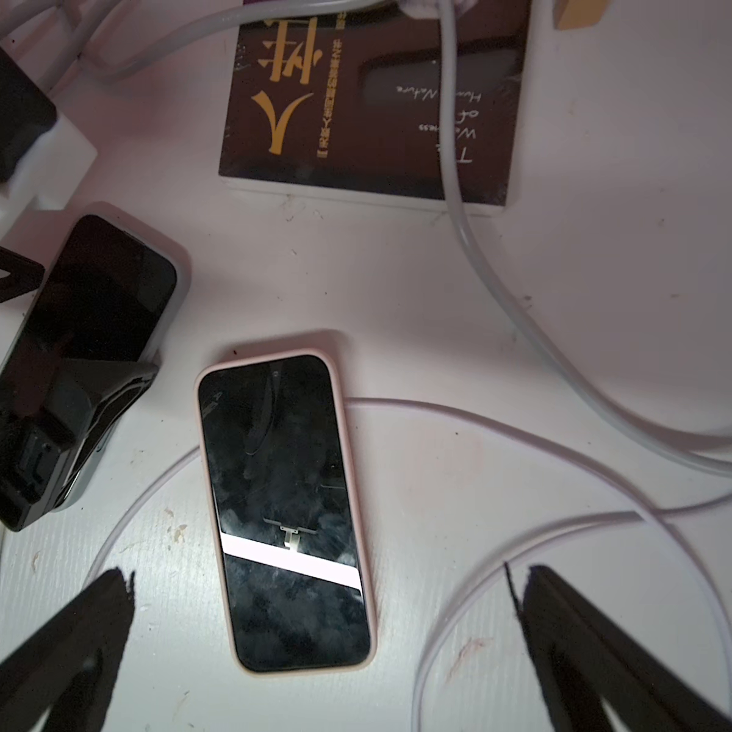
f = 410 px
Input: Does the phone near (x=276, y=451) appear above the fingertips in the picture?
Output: Yes
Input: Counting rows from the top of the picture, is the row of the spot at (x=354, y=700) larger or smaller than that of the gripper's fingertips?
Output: Larger
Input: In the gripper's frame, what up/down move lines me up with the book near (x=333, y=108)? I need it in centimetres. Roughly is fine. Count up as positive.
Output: 10
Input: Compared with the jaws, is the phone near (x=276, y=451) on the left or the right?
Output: left
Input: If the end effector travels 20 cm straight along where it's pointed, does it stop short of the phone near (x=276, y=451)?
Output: No
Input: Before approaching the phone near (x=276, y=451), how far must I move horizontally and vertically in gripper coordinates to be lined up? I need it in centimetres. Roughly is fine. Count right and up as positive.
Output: -2, -4
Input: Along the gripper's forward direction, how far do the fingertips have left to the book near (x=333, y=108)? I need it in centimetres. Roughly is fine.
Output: 18
